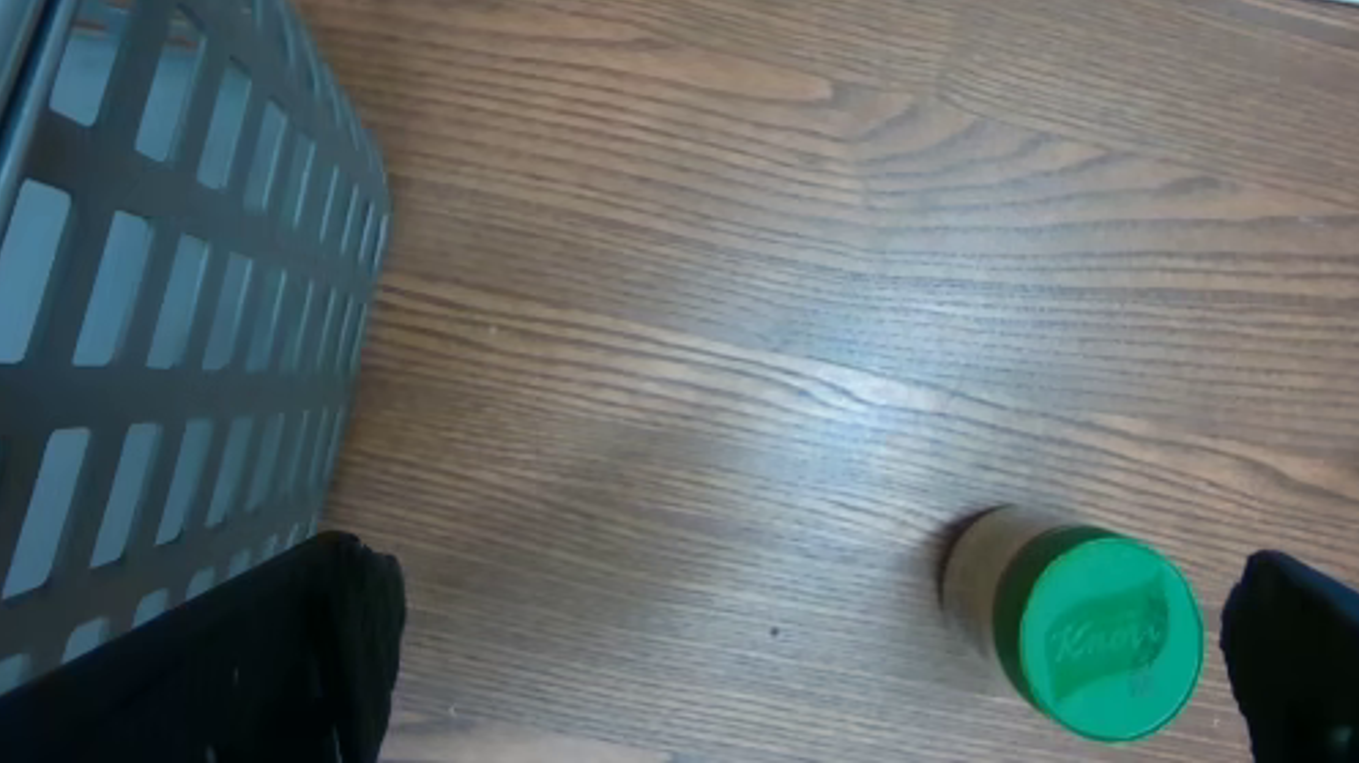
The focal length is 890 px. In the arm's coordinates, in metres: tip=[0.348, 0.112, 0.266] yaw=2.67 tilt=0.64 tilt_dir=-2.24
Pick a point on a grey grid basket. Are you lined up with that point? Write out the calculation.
Grey grid basket: at (157, 206)
Spot straight below the gripper: (698, 464)
Gap right in the picture ≈ -0.105 m
Gap up in the picture ≈ 0.053 m
Picture right, in the arm's axes = (cos(yaw), sin(yaw)) = (cos(2.67), sin(2.67)) = (-0.891, 0.454)
Picture up, in the arm's axes = (-sin(yaw), cos(yaw)) = (-0.454, -0.891)
Move = gap right × picture right + gap up × picture up = -0.105 × (-0.891, 0.454) + 0.053 × (-0.454, -0.891) = (0.069, -0.095) m
Goal = tip + move = (0.348, 0.112) + (0.069, -0.095) = (0.417, 0.017) m
Distance to move = √(0.069² + (-0.095)²) = 0.117 m
Lined up (within 0.02 m)? 0.117 ≥ 0.02, so no
